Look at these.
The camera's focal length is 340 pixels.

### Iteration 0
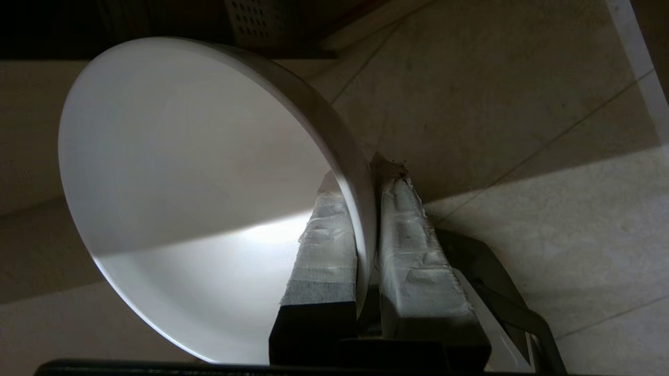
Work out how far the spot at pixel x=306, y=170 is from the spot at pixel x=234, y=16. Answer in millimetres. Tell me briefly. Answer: roughly 355 millimeters

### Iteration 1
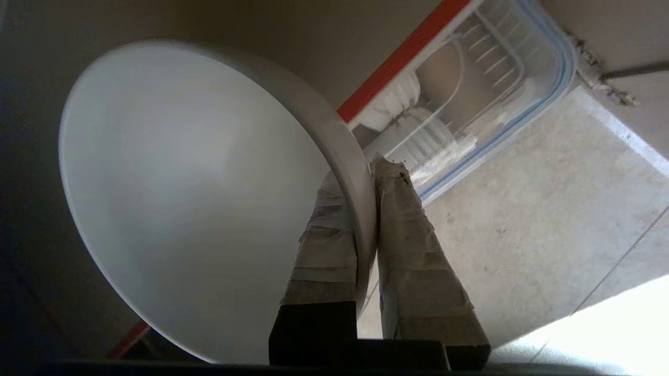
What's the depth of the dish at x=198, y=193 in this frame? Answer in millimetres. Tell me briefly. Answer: Estimated at 163 millimeters.
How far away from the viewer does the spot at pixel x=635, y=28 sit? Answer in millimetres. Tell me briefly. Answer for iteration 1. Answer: 249 millimeters or so.

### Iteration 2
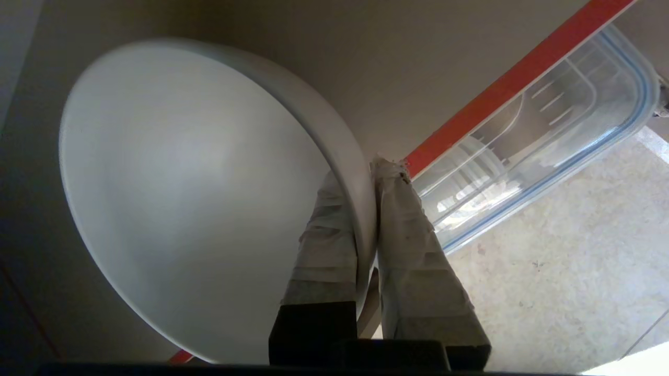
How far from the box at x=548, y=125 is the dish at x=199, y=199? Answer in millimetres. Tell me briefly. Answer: Roughly 299 millimeters in a straight line.
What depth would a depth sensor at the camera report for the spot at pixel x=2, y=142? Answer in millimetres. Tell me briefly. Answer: Estimated at 316 millimeters.
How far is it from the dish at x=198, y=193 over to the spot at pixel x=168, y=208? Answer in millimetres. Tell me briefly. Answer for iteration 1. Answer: Close to 15 millimeters.
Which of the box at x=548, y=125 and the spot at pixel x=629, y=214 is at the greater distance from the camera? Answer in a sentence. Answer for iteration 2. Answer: The farther one is the spot at pixel x=629, y=214.

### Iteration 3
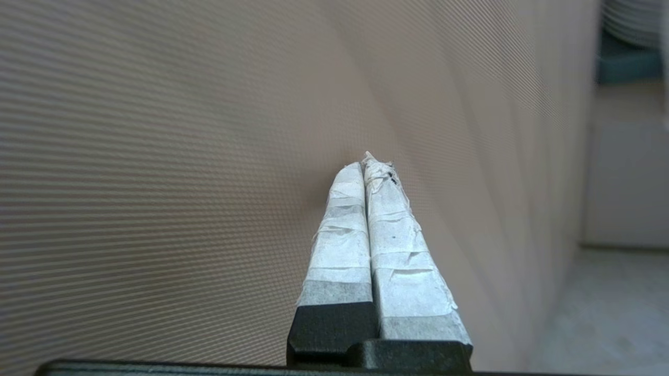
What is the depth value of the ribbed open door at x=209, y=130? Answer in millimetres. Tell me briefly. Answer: 115 millimeters from the camera.
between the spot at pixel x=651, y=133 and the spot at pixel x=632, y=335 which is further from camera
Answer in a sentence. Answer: I think the spot at pixel x=632, y=335.

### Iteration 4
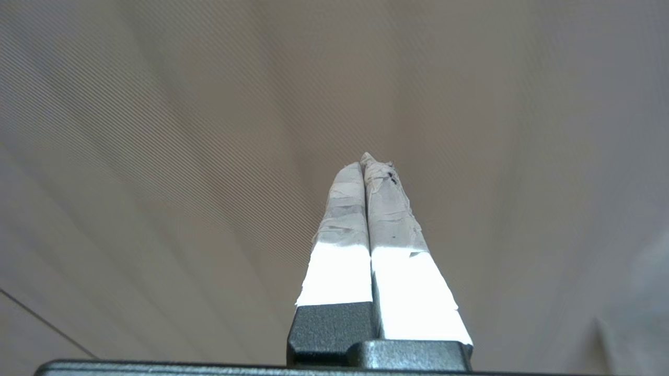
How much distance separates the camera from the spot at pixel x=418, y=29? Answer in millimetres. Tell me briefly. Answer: Approximately 164 millimeters.
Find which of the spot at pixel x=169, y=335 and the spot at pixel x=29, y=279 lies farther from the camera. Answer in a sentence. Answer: It's the spot at pixel x=169, y=335.
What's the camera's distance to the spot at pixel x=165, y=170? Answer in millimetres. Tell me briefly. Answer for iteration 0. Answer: 146 millimeters from the camera.
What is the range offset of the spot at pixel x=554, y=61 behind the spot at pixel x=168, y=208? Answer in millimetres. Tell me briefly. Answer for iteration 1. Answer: Something like 136 millimeters.
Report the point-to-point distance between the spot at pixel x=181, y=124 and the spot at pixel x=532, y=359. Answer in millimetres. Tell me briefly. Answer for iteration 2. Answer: Roughly 739 millimeters.
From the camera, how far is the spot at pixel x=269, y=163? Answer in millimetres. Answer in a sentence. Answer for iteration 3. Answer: It's about 134 millimeters away.
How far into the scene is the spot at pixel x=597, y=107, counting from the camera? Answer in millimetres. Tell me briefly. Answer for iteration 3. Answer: 432 millimeters, roughly.
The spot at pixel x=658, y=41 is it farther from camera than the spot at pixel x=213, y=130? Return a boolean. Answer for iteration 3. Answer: true
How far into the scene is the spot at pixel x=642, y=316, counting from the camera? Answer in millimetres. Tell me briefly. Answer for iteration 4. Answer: Approximately 320 millimeters.
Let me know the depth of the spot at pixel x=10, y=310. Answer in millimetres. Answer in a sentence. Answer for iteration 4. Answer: That's 285 millimeters.
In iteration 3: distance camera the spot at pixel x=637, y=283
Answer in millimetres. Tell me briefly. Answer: Close to 652 millimeters.
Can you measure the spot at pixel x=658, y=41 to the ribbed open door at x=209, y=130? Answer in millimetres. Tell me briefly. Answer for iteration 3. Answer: roughly 518 millimeters
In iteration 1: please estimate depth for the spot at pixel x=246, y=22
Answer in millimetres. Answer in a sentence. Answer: It's 202 millimeters away.
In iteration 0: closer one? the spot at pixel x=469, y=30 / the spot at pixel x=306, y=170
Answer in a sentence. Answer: That would be the spot at pixel x=306, y=170.
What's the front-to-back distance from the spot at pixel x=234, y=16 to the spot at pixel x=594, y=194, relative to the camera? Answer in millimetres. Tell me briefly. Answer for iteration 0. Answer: 169 millimeters more distance.
